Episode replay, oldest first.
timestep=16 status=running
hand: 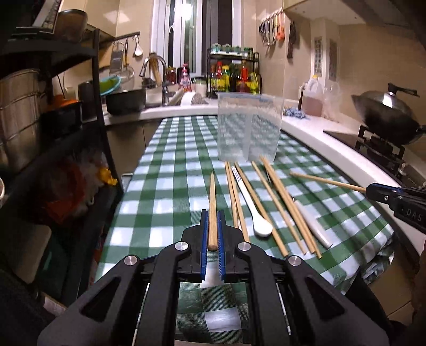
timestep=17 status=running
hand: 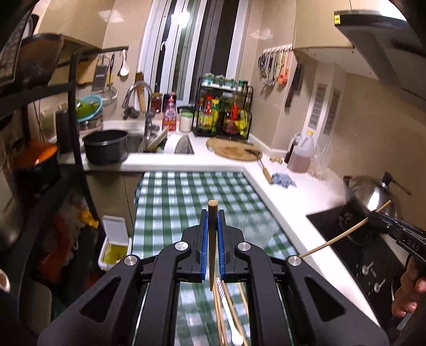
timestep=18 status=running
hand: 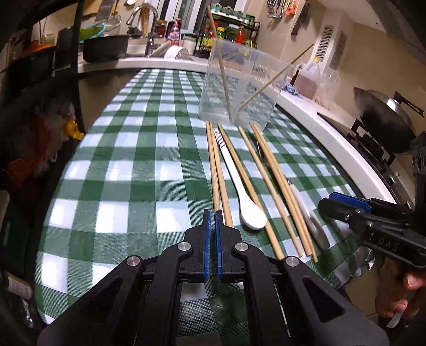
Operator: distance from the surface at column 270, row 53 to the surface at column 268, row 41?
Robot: around 11.9 cm
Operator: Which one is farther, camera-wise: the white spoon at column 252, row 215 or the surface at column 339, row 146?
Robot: the surface at column 339, row 146
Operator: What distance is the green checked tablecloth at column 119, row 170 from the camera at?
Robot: around 16.4 cm
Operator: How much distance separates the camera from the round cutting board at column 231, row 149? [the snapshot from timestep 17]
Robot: around 95.7 cm
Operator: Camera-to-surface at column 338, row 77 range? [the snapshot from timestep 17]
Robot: around 63.9 cm
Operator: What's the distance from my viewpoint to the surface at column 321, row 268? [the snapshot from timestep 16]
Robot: around 14.4 cm
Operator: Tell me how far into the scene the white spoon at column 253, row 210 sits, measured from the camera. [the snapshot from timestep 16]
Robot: around 23.3 cm
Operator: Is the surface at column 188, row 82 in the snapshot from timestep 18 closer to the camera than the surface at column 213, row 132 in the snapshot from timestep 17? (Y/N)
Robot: Y
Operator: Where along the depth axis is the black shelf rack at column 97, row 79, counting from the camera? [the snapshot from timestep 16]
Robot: around 54.8 cm
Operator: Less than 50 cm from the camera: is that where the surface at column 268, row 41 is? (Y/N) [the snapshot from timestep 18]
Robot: N
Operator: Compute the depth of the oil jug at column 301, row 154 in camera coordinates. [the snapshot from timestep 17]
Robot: around 81.2 cm
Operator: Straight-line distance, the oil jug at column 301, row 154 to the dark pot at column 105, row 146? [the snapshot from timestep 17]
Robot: around 95.2 cm
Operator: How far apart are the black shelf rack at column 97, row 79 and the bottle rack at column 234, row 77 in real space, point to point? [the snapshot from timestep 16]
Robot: around 96.8 cm
